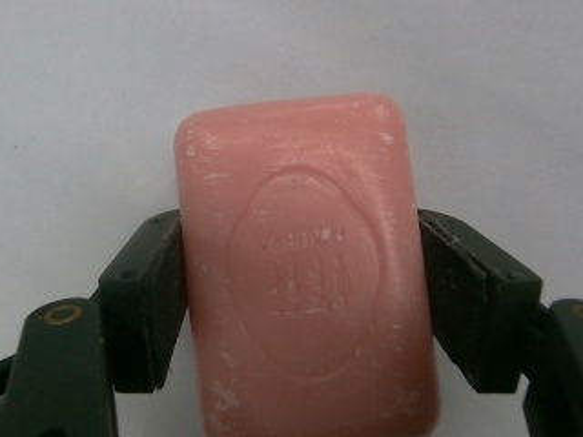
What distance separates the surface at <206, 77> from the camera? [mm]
roughly 115 millimeters
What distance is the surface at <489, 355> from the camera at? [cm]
roughly 6.9 centimeters
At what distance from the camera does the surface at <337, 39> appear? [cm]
roughly 11.5 centimeters
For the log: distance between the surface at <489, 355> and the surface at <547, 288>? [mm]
roughly 55 millimeters
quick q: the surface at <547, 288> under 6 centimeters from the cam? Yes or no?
no
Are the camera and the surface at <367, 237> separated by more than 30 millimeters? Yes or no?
yes
